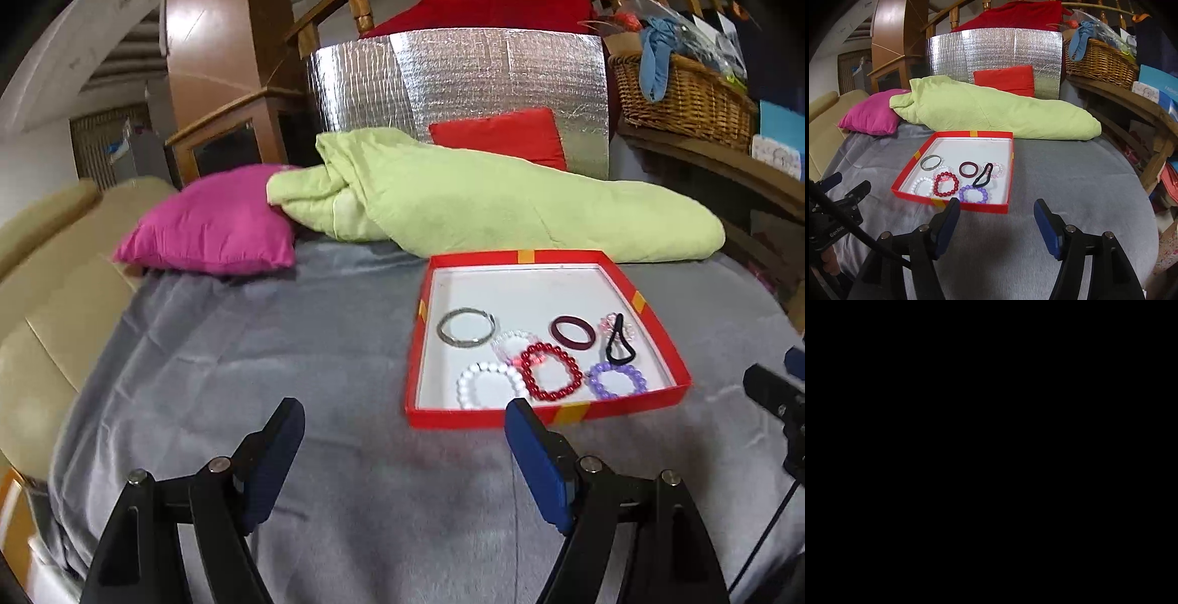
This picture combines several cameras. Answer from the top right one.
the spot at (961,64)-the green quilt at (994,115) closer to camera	the green quilt at (994,115)
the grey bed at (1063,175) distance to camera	12.6 inches
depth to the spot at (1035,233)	8.2 inches
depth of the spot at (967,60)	32.2 inches
